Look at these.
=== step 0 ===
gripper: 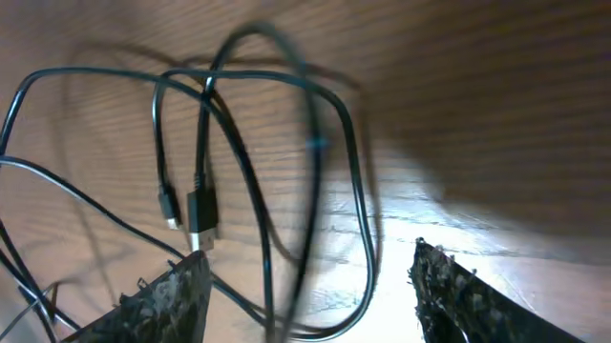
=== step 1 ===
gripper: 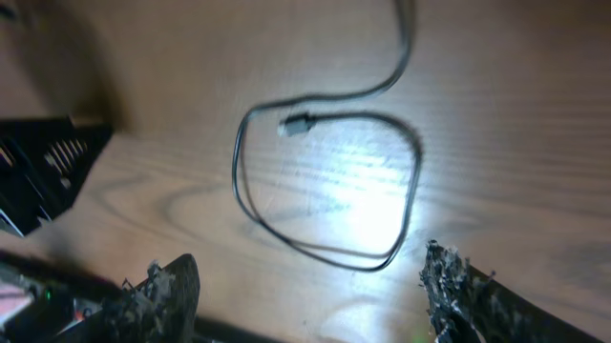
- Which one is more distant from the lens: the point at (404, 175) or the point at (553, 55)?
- The more distant is the point at (404, 175).
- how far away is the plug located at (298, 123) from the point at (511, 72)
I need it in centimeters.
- I get 12.1 centimetres.
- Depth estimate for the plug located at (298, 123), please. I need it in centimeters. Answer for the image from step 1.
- 20.6 centimetres.
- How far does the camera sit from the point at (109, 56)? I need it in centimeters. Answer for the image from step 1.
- Close to 24.2 centimetres.
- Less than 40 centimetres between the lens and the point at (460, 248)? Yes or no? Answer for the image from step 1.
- yes
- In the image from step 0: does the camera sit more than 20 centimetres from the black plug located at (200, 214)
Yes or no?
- no
